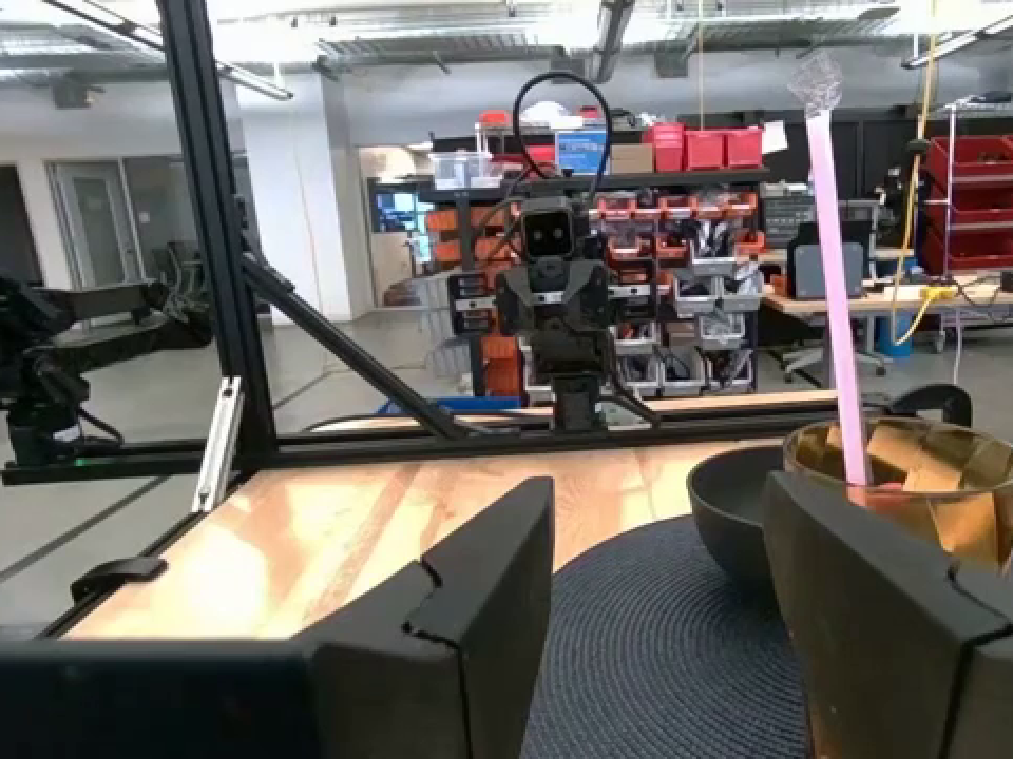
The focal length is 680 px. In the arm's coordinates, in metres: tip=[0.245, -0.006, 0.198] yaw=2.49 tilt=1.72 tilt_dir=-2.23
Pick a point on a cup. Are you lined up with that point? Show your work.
Cup: at (948, 473)
Spot straight below the gripper: below the image
Gap right in the image ≈ 0.139 m
Gap up in the image ≈ 0.175 m
Image right, in the arm's axes = (cos(yaw), sin(yaw)) = (cos(2.49), sin(2.49)) = (-0.795, 0.606)
Image up, in the arm's axes = (-sin(yaw), cos(yaw)) = (-0.606, -0.795)
Move = gap right · image right + gap up · image up = 0.139 · (-0.795, 0.606) + 0.175 · (-0.606, -0.795) = (-0.217, -0.055) m
Target = tip + move = (0.245, -0.006) + (-0.217, -0.055) = (0.028, -0.061) m
Length of the move = √((-0.217)² + (-0.055)²) = 0.224 m
Lined up (within 0.02 m)? 0.224 ≥ 0.02, so no
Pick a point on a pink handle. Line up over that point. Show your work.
Pink handle: at (815, 125)
Spot straight below the gripper: below the image
Gap right in the image ≈ 0.063 m
Gap up in the image ≈ 0.119 m
Image right, in the arm's axes = (cos(yaw), sin(yaw)) = (cos(2.49), sin(2.49)) = (-0.795, 0.606)
Image up, in the arm's axes = (-sin(yaw), cos(yaw)) = (-0.606, -0.795)
Move = gap right · image right + gap up · image up = 0.063 · (-0.795, 0.606) + 0.119 · (-0.606, -0.795) = (-0.122, -0.056) m
Target = tip + move = (0.245, -0.006) + (-0.122, -0.056) = (0.123, -0.062) m
Length of the move = √((-0.122)² + (-0.056)²) = 0.134 m
Lined up to begin with (within 0.02 m)? 0.134 ≥ 0.02, so no
